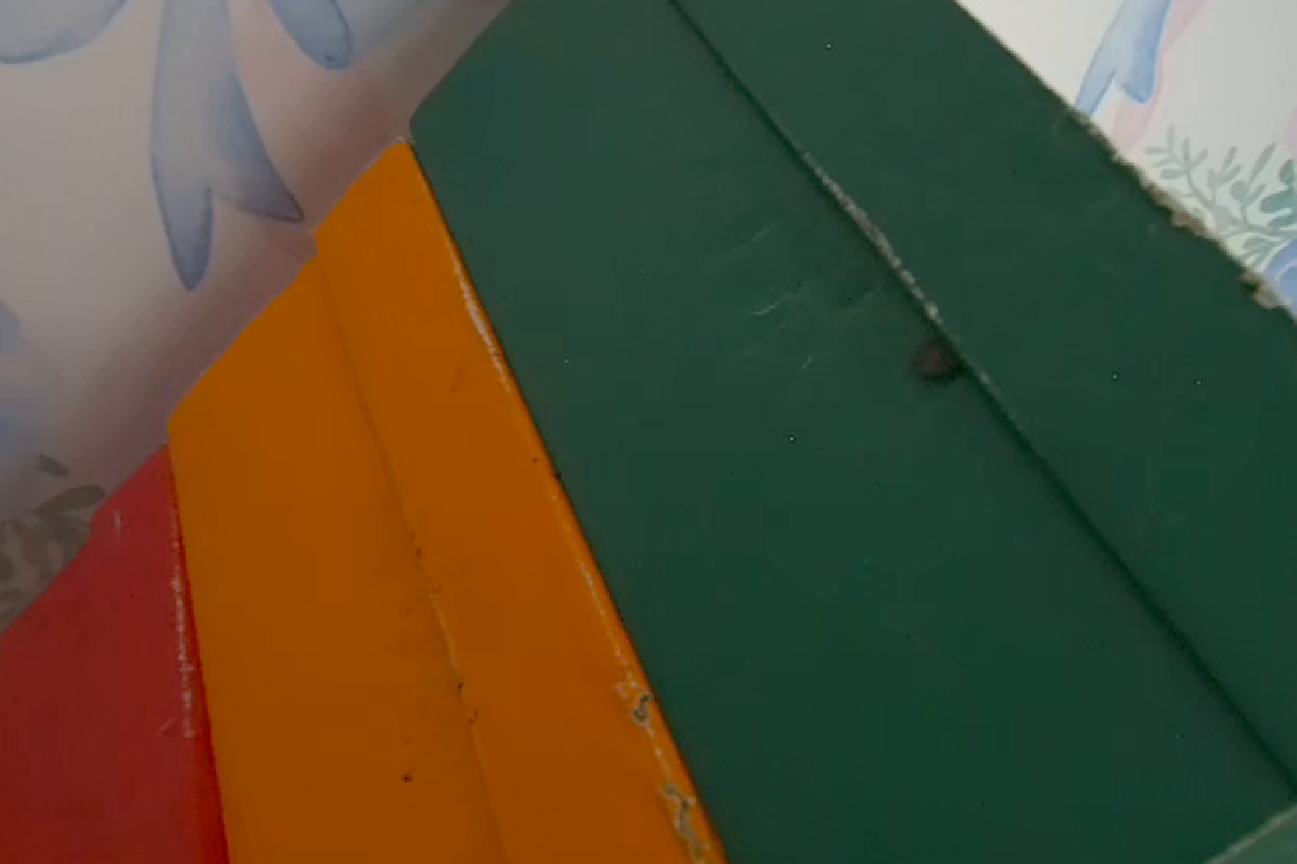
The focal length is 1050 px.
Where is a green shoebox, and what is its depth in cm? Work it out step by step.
Pixel: (1074, 608)
Edges: (672, 728), (1159, 199)
Size in pixels = sqrt((1159 - 672)^2 + (728 - 199)^2) = 719 px
True size: about 11.5 cm
Depth = focal length * true size / size in pixels = 1050 * 11.5 / 719 = 16.8 cm
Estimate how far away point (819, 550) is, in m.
0.18
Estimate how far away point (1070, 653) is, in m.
0.15
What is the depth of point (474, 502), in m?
0.23
